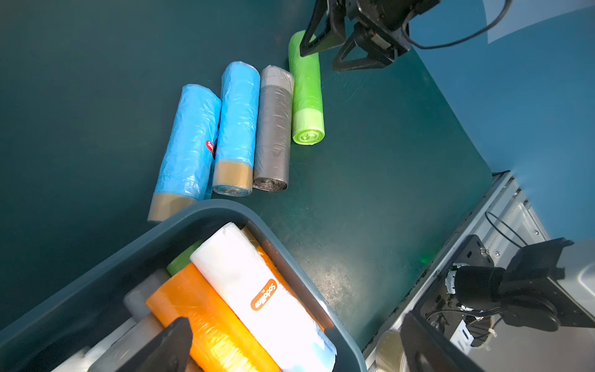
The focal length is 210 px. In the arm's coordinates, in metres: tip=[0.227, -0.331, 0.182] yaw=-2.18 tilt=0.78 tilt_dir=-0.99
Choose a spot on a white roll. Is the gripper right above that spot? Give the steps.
White roll: pixel (235, 264)
Where the gripper would land: (258, 289)
Error right in the picture ≈ -0.019 m
Error up in the picture ≈ 0.018 m
Picture right, in the arm's axes = (cos(yaw), sin(yaw)) = (cos(-2.18), sin(-2.18)) = (-0.572, -0.820)
Picture up, in the arm's axes = (-sin(yaw), cos(yaw)) = (0.820, -0.572)
Move = error right * picture right + error up * picture up = -0.019 * (-0.572, -0.820) + 0.018 * (0.820, -0.572) = (0.026, 0.005) m
New position = tip + move = (0.227, -0.331) + (0.026, 0.005) = (0.253, -0.326) m
Length of the move = sqrt(0.026^2 + 0.005^2) = 0.026 m
Lined up (within 0.02 m)? 0.026 >= 0.02, so no
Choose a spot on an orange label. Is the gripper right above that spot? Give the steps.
Orange label: pixel (264, 295)
Where the gripper would land: (258, 289)
Error right in the picture ≈ 0.006 m
Error up in the picture ≈ -0.005 m
Picture right, in the arm's axes = (cos(yaw), sin(yaw)) = (cos(-2.18), sin(-2.18)) = (-0.572, -0.820)
Picture up, in the arm's axes = (-sin(yaw), cos(yaw)) = (0.820, -0.572)
Move = error right * picture right + error up * picture up = 0.006 * (-0.572, -0.820) + (-0.005) * (0.820, -0.572) = (-0.008, -0.002) m
New position = tip + move = (0.227, -0.331) + (-0.008, -0.002) = (0.219, -0.333) m
Length of the move = sqrt((-0.008)^2 + (-0.002)^2) = 0.008 m
Lined up (within 0.02 m)? 0.008 < 0.02, so yes
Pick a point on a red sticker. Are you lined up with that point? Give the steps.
Red sticker: pixel (209, 146)
Where the gripper would land: (258, 289)
Error right in the picture ≈ -0.049 m
Error up in the picture ≈ 0.135 m
Picture right, in the arm's axes = (cos(yaw), sin(yaw)) = (cos(-2.18), sin(-2.18)) = (-0.572, -0.820)
Picture up, in the arm's axes = (-sin(yaw), cos(yaw)) = (0.820, -0.572)
Move = error right * picture right + error up * picture up = -0.049 * (-0.572, -0.820) + 0.135 * (0.820, -0.572) = (0.139, -0.037) m
New position = tip + move = (0.227, -0.331) + (0.139, -0.037) = (0.366, -0.368) m
Length of the move = sqrt(0.139^2 + (-0.037)^2) = 0.144 m
Lined up (within 0.02 m)? 0.144 >= 0.02, so no
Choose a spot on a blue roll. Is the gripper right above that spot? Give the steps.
Blue roll: pixel (190, 138)
Where the gripper would land: (258, 289)
Error right in the picture ≈ -0.069 m
Error up in the picture ≈ 0.139 m
Picture right, in the arm's axes = (cos(yaw), sin(yaw)) = (cos(-2.18), sin(-2.18)) = (-0.572, -0.820)
Picture up, in the arm's axes = (-sin(yaw), cos(yaw)) = (0.820, -0.572)
Move = error right * picture right + error up * picture up = -0.069 * (-0.572, -0.820) + 0.139 * (0.820, -0.572) = (0.153, -0.023) m
New position = tip + move = (0.227, -0.331) + (0.153, -0.023) = (0.380, -0.354) m
Length of the move = sqrt(0.153^2 + (-0.023)^2) = 0.155 m
Lined up (within 0.02 m)? 0.155 >= 0.02, so no
